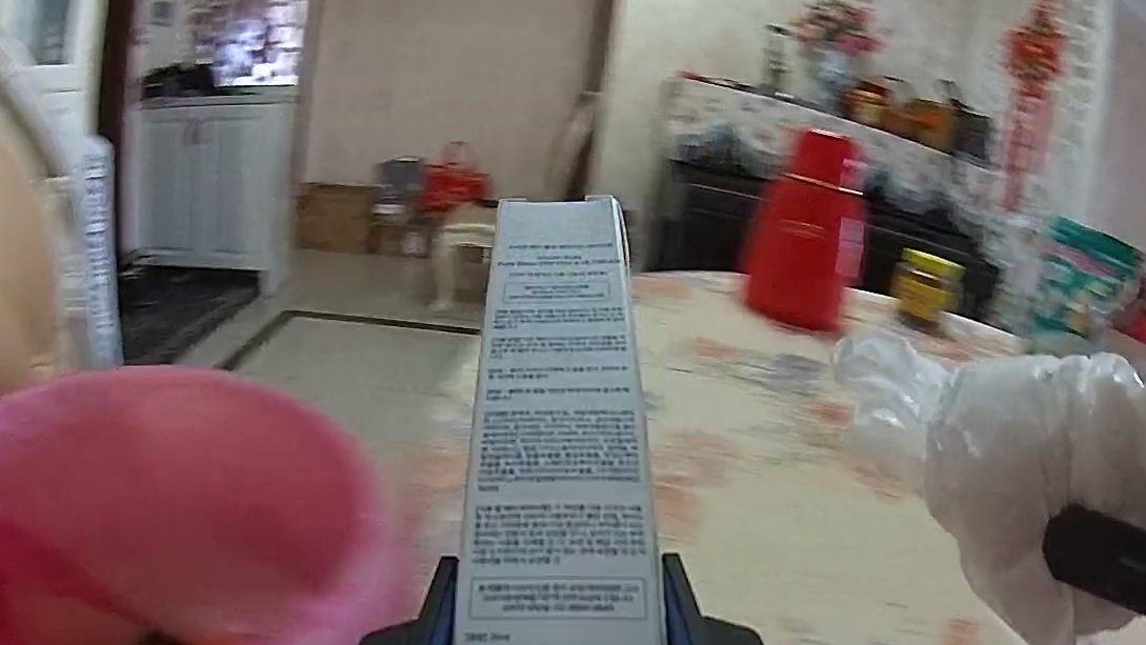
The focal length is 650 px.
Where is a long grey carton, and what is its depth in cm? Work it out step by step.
Location: (555, 504)
Opposite edges: (462, 533), (655, 526)
Apparent size = √((655 - 462)² + (533 - 526)²) = 193 px
Actual size ≈ 3.4 cm
Depth = focal length × actual size / apparent size = 650 × 3.4 / 193 = 11.5 cm
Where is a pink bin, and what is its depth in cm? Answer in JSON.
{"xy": [123, 525], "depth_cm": 30.8}
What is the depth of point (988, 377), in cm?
14.2
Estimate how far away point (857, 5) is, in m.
2.16
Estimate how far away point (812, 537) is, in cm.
32.7
